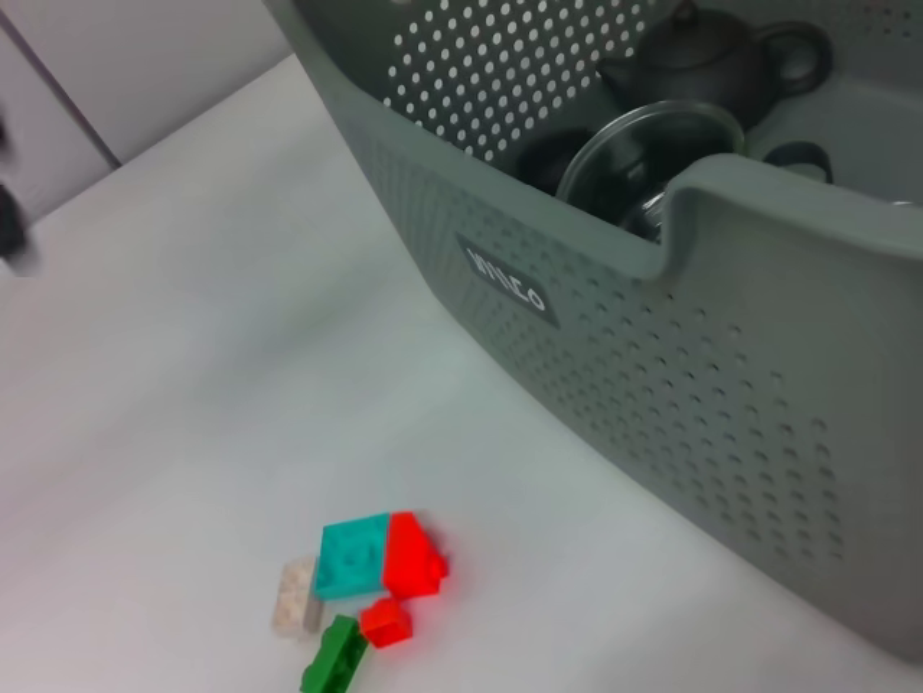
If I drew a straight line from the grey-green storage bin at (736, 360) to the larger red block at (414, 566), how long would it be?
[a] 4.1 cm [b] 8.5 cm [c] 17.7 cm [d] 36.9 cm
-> c
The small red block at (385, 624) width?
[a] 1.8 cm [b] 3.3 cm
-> a
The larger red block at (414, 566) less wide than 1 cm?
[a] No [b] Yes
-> a
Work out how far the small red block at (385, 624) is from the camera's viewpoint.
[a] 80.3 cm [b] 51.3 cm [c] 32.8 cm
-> c
